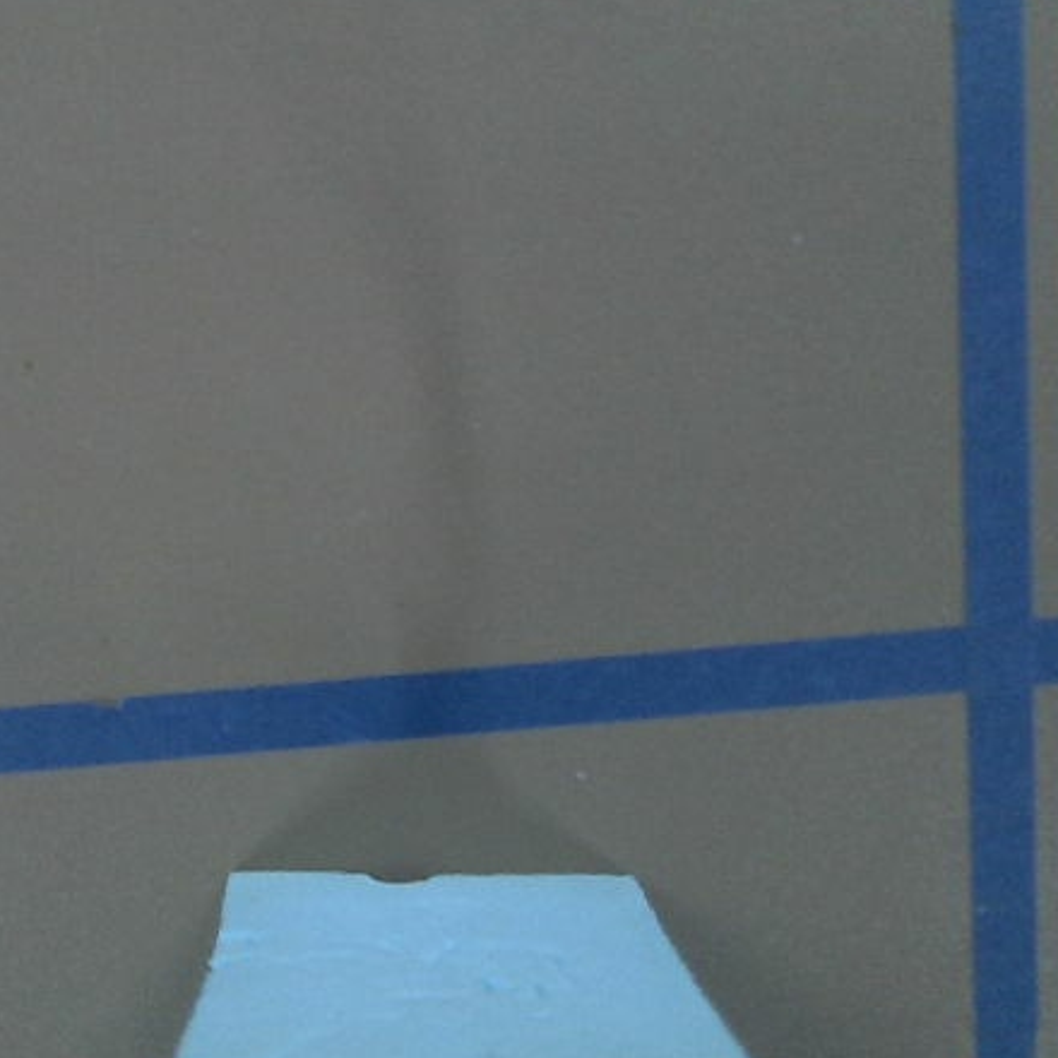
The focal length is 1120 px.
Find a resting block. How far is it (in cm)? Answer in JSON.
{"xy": [453, 996], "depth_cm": 12.9}
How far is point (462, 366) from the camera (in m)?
0.16
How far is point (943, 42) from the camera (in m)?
0.16
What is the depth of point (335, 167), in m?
0.16
